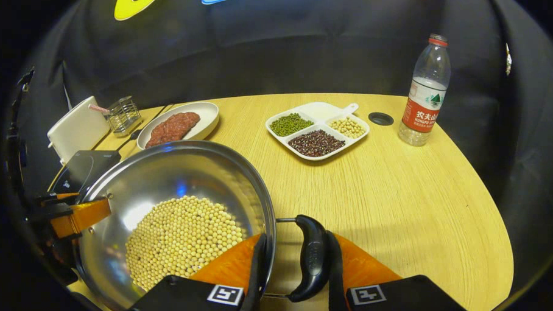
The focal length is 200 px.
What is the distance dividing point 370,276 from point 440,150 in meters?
0.341

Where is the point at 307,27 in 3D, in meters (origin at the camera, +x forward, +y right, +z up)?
(0.414, 0.074, 0.391)

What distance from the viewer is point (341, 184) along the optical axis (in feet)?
0.853

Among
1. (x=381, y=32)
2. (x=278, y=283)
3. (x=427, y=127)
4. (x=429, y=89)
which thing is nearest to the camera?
(x=278, y=283)

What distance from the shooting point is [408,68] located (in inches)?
16.83

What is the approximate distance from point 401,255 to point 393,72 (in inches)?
21.28

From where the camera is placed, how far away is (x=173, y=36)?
45.8 cm

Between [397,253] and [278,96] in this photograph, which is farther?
[278,96]

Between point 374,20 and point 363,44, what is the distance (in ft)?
0.305

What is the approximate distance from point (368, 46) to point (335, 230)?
522 millimetres

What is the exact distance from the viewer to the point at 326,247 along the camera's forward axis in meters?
0.112

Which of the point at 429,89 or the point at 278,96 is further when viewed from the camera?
the point at 278,96

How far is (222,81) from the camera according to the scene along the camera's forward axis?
1.867 ft

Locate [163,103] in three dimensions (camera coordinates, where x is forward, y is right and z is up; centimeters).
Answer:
(66.0, -45.3, 22.9)

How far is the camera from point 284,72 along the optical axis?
0.521 m

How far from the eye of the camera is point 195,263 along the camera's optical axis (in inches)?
6.78

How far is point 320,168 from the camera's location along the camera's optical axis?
0.292 metres

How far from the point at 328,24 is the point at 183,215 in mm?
573

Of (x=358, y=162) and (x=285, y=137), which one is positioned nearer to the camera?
(x=358, y=162)

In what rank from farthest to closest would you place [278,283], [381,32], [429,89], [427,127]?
[381,32], [427,127], [429,89], [278,283]

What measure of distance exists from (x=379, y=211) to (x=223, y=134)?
33.7 centimetres

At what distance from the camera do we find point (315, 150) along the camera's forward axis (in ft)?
1.003

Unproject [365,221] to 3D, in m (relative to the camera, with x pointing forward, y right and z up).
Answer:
(0.206, 0.106, -0.091)
